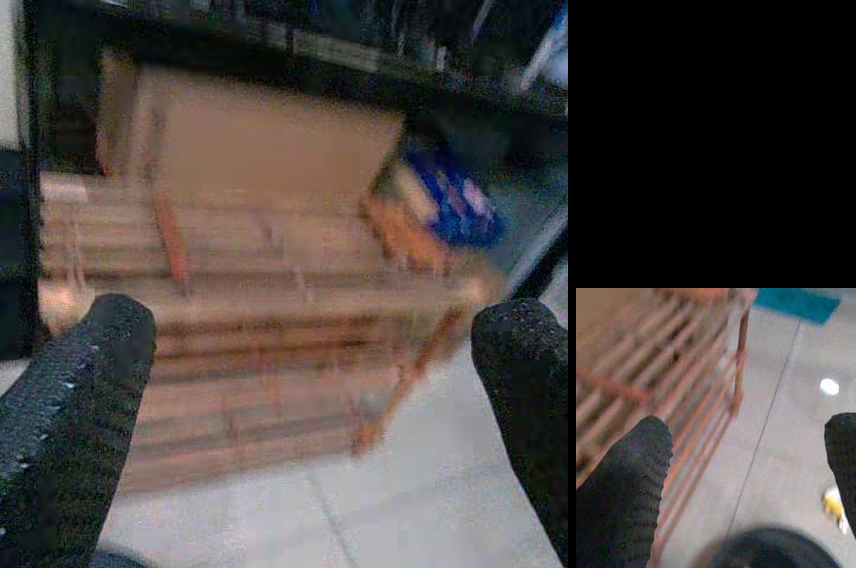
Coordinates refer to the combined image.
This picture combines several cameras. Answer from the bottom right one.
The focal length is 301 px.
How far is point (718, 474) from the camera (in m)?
0.86
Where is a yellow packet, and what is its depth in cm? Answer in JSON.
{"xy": [833, 503], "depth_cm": 78.4}
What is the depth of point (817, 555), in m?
0.55
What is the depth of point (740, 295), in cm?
71.6
